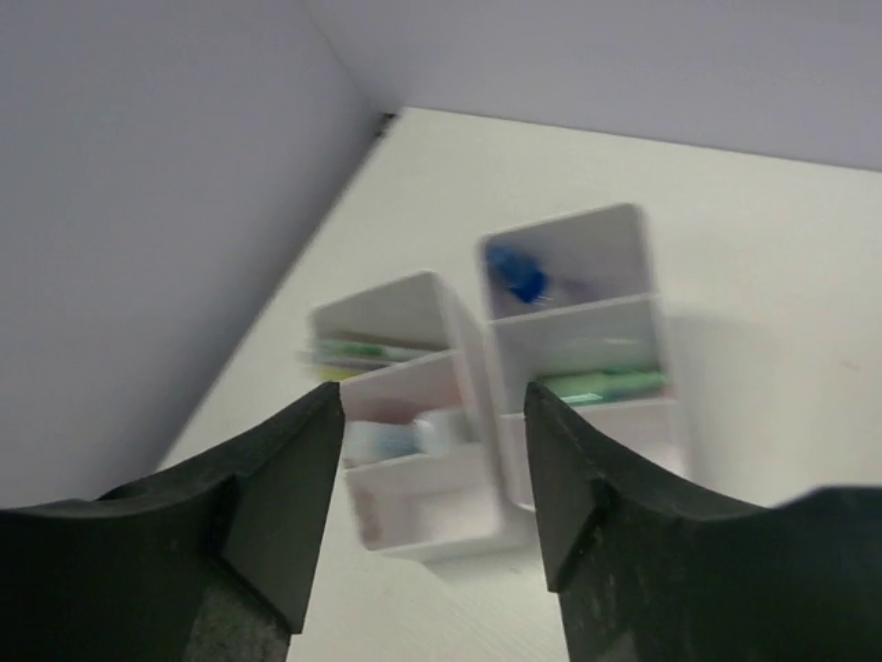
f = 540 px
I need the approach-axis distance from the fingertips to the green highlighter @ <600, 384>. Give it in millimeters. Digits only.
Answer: 119
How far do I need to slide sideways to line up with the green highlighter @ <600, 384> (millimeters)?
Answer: 101 to the right
